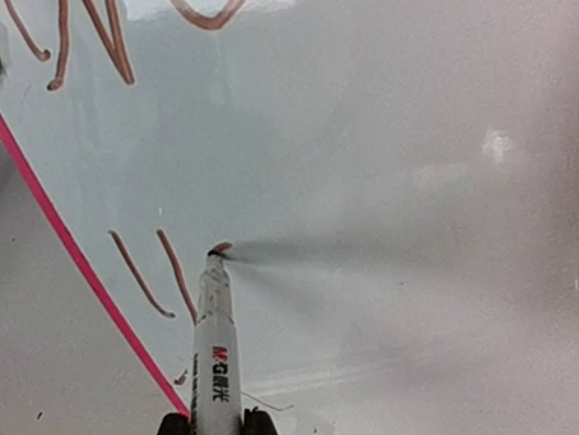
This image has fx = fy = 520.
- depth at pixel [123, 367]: 33.6 cm.
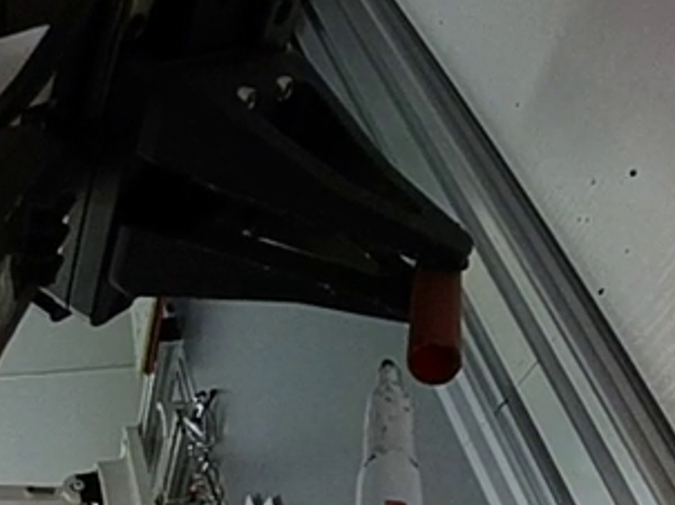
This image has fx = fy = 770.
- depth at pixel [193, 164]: 16.7 cm.
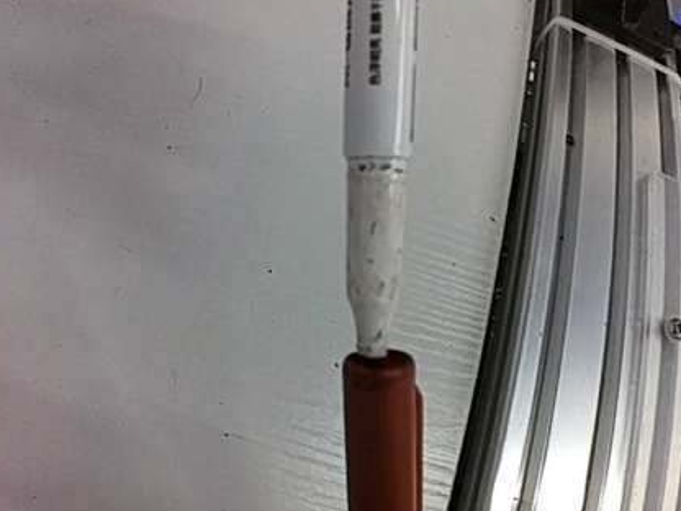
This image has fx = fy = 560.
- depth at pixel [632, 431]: 19.7 cm.
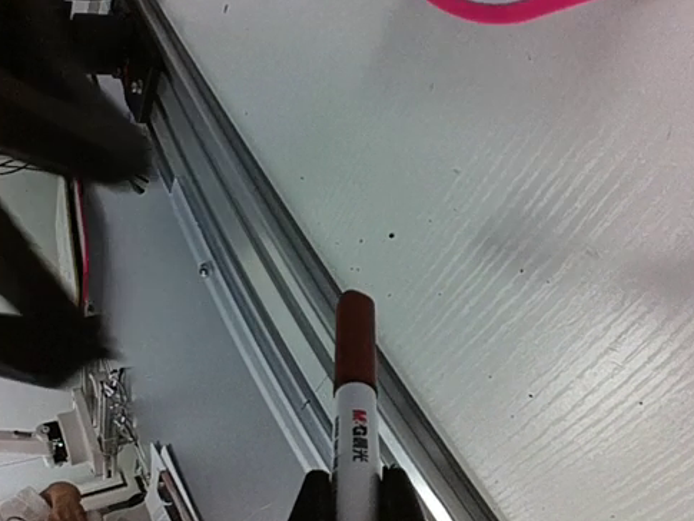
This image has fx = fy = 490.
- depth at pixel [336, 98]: 23.3 cm.
